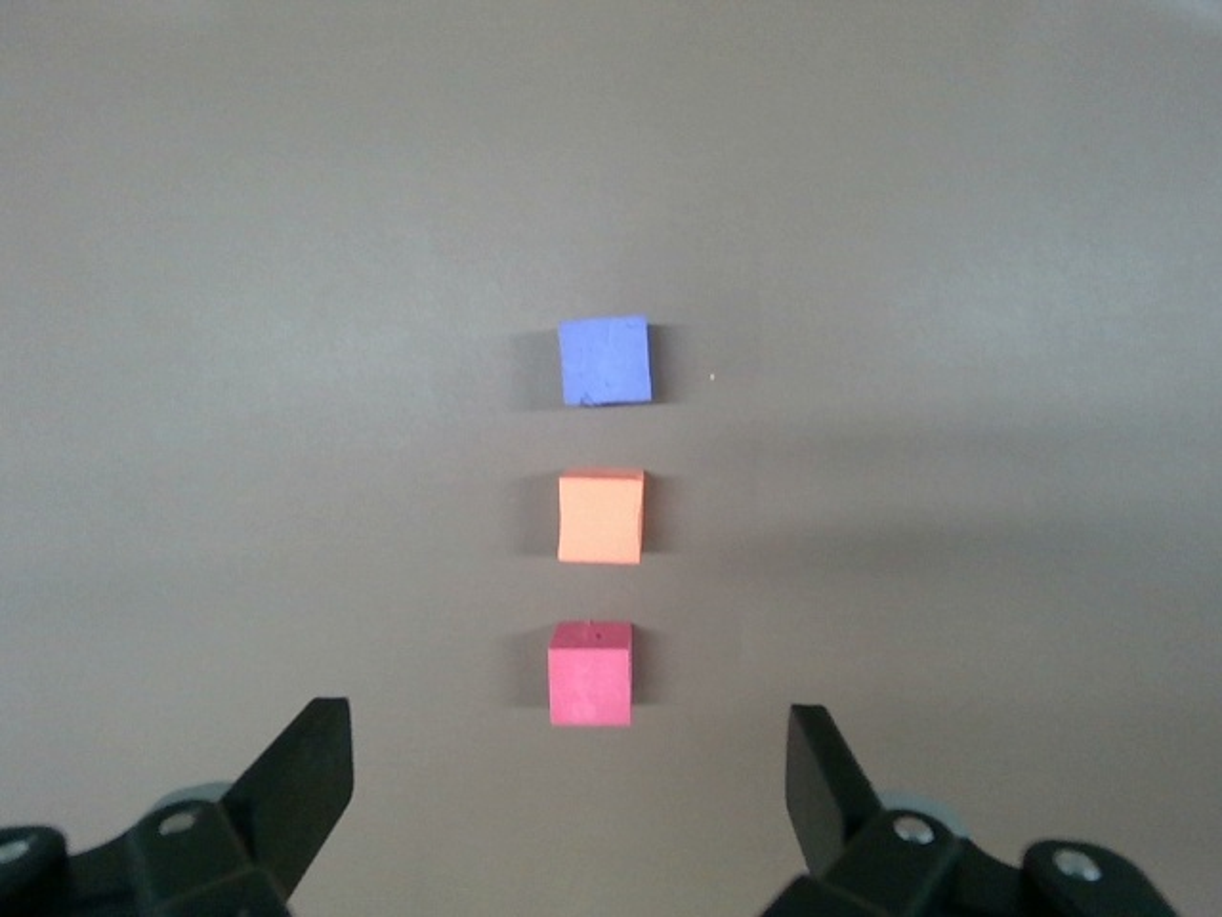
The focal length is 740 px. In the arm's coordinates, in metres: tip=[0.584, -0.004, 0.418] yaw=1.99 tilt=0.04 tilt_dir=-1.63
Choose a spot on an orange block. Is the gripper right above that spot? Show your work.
Orange block: at (600, 497)
Going straight down, the gripper lands at: (621, 519)
Offset right in the picture ≈ -0.015 m
Offset up in the picture ≈ 0.016 m
Picture right, in the arm's axes = (cos(yaw), sin(yaw)) = (cos(1.99), sin(1.99)) = (-0.407, 0.913)
Picture up, in the arm's axes = (-sin(yaw), cos(yaw)) = (-0.913, -0.407)
Move = offset right × picture right + offset up × picture up = -0.015 × (-0.407, 0.913) + 0.016 × (-0.913, -0.407) = (-0.009, -0.020) m
New position = tip + move = (0.584, -0.004) + (-0.009, -0.020) = (0.575, -0.024) m
Distance to move = √((-0.009)² + (-0.020)²) = 0.022 m
Lined up (within 0.02 m)? 0.022 ≥ 0.02, so no
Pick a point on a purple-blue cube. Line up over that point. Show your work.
Purple-blue cube: at (604, 352)
Going straight down, the gripper lands at: (621, 519)
Offset right in the picture ≈ -0.010 m
Offset up in the picture ≈ 0.117 m
Picture right, in the arm's axes = (cos(yaw), sin(yaw)) = (cos(1.99), sin(1.99)) = (-0.407, 0.913)
Picture up, in the arm's axes = (-sin(yaw), cos(yaw)) = (-0.913, -0.407)
Move = offset right × picture right + offset up × picture up = -0.010 × (-0.407, 0.913) + 0.117 × (-0.913, -0.407) = (-0.103, -0.057) m
New position = tip + move = (0.584, -0.004) + (-0.103, -0.057) = (0.481, -0.061) m
Distance to move = √((-0.103)² + (-0.057)²) = 0.118 m
Lined up before the move (within 0.02 m)? 0.118 ≥ 0.02, so no
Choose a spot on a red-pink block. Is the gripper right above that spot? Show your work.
Red-pink block: at (587, 650)
Going straight down, the gripper lands at: (621, 519)
Offset right in the picture ≈ -0.028 m
Offset up in the picture ≈ -0.098 m
Picture right, in the arm's axes = (cos(yaw), sin(yaw)) = (cos(1.99), sin(1.99)) = (-0.407, 0.913)
Picture up, in the arm's axes = (-sin(yaw), cos(yaw)) = (-0.913, -0.407)
Move = offset right × picture right + offset up × picture up = -0.028 × (-0.407, 0.913) + (-0.098) × (-0.913, -0.407) = (0.101, 0.014) m
New position = tip + move = (0.584, -0.004) + (0.101, 0.014) = (0.685, 0.010) m
Distance to move = √(0.101² + 0.014²) = 0.102 m
Lined up (within 0.02 m)? 0.102 ≥ 0.02, so no
